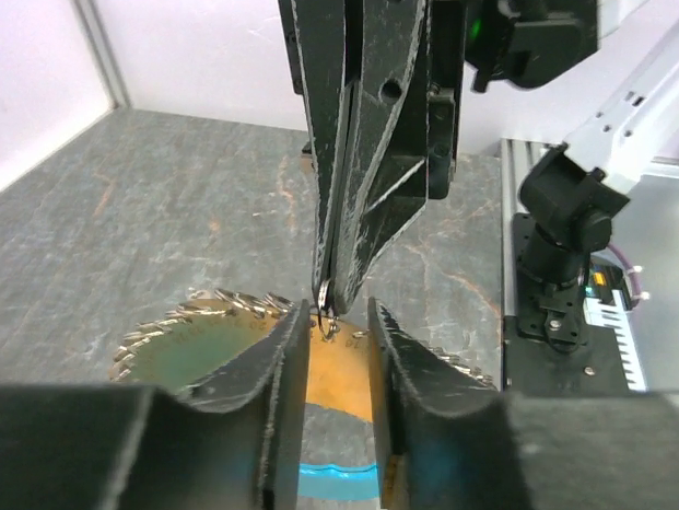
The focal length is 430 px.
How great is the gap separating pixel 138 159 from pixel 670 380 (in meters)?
0.743

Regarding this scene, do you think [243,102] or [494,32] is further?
[243,102]

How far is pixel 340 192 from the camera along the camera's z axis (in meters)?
0.159

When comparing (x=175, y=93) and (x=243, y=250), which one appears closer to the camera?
(x=243, y=250)

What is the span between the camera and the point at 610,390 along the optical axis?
39.2 centimetres

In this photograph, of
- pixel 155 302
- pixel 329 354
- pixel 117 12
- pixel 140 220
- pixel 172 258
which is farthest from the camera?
pixel 117 12

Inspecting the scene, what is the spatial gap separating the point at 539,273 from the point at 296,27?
405 millimetres

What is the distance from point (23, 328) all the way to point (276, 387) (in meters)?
0.490

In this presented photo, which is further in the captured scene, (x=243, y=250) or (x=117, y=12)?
(x=117, y=12)

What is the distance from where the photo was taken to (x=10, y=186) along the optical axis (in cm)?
62.5

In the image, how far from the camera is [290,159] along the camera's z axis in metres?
0.677

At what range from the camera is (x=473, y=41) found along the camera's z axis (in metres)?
0.189

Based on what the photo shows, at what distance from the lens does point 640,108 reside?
35.2cm

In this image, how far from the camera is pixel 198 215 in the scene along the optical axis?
58.0 cm

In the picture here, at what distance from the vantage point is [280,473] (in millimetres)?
82

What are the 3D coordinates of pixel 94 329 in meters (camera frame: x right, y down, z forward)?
(-0.256, 0.078, 0.447)

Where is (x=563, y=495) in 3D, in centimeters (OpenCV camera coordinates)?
(1.5, 1.6, 2.9)

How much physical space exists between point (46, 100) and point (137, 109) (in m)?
0.143

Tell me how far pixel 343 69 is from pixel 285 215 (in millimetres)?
430

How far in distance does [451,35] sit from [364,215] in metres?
0.082

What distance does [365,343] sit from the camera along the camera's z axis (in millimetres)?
165

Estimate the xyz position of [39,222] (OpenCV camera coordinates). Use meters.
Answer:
(-0.399, -0.043, 0.568)

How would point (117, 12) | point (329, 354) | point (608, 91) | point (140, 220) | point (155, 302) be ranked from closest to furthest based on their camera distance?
point (329, 354), point (155, 302), point (140, 220), point (608, 91), point (117, 12)
